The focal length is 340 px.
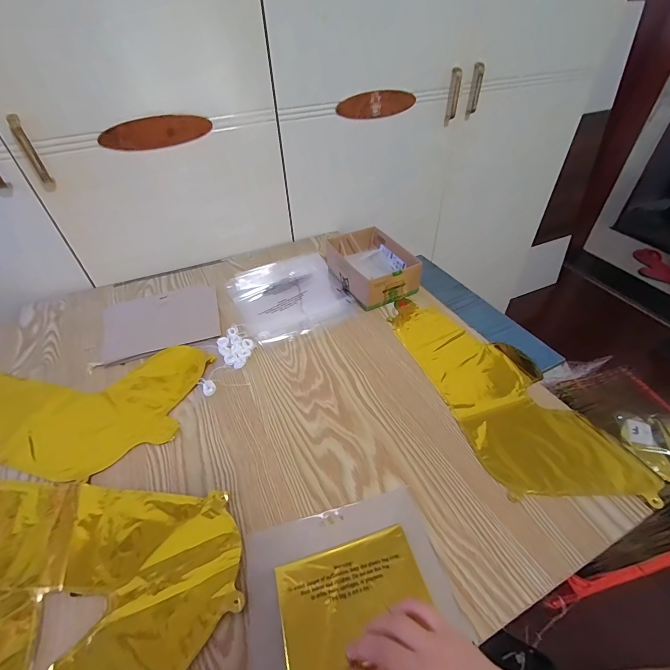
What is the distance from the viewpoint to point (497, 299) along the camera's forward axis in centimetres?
146.0

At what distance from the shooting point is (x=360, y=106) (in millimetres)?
756

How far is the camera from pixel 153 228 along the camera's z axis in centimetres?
72.0

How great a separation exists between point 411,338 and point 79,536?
51.9 cm

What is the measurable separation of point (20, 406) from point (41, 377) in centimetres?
5.9

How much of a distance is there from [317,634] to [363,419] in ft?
0.789

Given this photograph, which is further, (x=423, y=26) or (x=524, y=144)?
(x=524, y=144)

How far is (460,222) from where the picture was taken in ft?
4.285

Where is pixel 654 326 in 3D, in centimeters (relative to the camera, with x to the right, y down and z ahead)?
(169.8, -4.5, 181.7)

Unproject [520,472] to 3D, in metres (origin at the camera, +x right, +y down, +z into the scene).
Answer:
(0.229, 0.170, 0.422)

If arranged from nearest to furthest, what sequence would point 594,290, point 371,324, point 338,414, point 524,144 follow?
1. point 338,414
2. point 371,324
3. point 524,144
4. point 594,290

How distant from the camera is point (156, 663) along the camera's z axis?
13.43 inches

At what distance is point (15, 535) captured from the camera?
38.8cm

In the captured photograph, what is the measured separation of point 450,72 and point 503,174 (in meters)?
0.493

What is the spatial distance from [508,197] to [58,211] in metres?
1.297

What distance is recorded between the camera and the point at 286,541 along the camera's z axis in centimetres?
37.6

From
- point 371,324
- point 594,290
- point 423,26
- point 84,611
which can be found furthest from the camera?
point 594,290

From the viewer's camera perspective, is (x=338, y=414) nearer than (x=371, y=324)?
Yes

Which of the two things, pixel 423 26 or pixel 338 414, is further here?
pixel 423 26

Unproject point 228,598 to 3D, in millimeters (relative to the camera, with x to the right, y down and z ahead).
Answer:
(-105, 260, 338)

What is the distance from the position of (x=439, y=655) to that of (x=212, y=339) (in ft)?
1.683

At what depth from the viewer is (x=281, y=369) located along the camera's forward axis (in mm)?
563

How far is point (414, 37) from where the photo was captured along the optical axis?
2.555 feet
